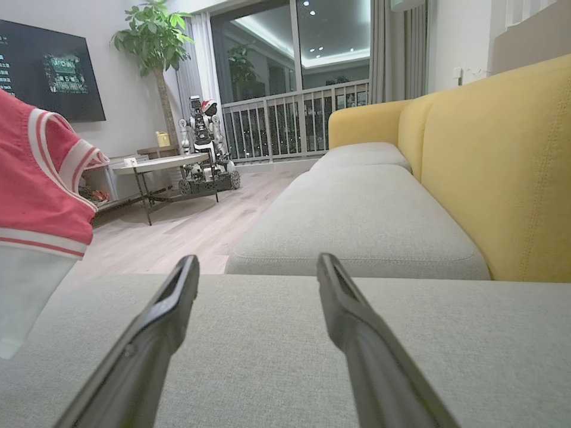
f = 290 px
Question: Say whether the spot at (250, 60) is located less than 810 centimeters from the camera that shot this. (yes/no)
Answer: yes

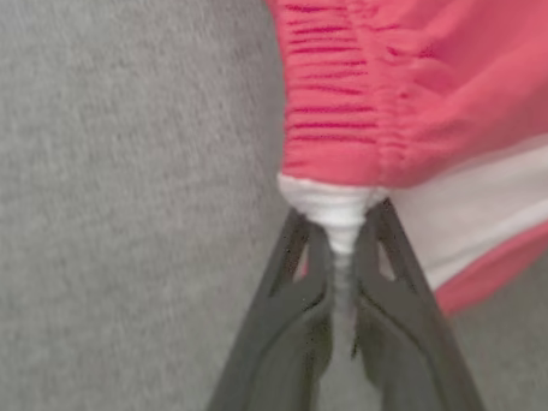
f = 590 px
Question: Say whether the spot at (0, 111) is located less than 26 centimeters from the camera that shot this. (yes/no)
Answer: yes

